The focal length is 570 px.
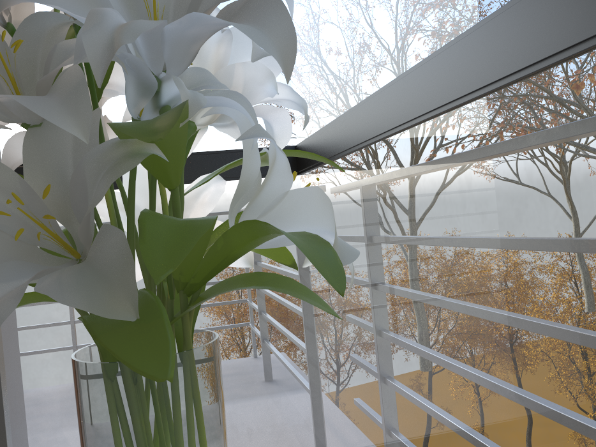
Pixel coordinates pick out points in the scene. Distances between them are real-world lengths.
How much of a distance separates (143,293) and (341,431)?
5212 millimetres

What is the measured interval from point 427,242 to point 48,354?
119 inches

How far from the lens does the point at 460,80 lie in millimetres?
793

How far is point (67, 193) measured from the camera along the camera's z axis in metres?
0.47

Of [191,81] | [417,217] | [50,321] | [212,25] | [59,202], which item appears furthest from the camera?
[50,321]

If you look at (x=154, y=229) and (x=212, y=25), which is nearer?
(x=154, y=229)

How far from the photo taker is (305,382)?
667 centimetres

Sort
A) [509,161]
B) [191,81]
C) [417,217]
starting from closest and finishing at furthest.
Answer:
[191,81] → [509,161] → [417,217]

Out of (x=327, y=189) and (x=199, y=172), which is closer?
(x=199, y=172)

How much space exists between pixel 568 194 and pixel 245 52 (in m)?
30.9

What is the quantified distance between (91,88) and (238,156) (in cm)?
121

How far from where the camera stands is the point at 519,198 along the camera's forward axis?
104 inches

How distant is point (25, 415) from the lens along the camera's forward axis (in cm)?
580

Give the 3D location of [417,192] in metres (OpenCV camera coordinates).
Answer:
(0.62, -0.16, 2.97)

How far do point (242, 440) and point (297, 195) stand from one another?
6.43 meters

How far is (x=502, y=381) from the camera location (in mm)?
4287

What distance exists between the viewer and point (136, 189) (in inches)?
27.8

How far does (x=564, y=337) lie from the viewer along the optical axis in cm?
407

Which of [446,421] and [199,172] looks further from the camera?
[446,421]

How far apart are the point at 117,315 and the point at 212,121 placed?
28 cm

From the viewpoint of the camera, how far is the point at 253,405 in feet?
22.0

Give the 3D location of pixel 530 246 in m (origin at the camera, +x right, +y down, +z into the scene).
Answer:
(1.77, 0.18, 4.33)

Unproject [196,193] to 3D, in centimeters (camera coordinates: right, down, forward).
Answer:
(-13, -4, 73)
